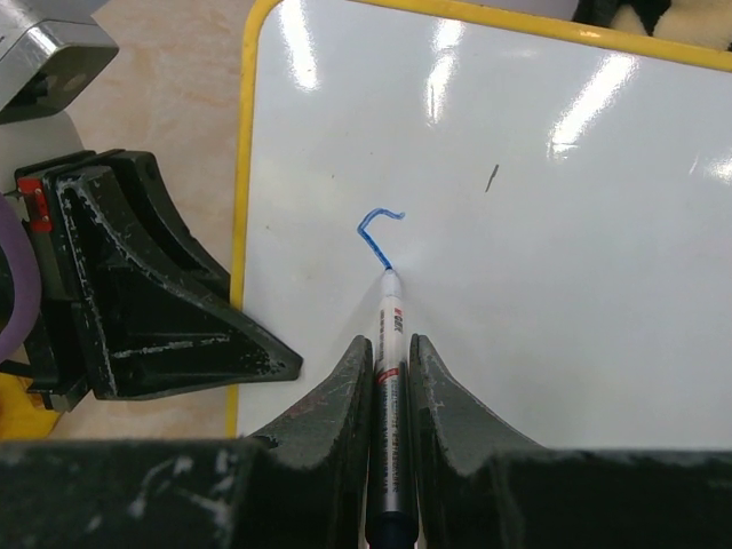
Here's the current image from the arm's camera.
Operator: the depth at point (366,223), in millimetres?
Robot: 207
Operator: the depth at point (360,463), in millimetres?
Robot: 86
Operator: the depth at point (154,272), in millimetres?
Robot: 206
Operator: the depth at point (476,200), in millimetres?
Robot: 192
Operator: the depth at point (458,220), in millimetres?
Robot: 197
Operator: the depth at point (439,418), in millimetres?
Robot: 86
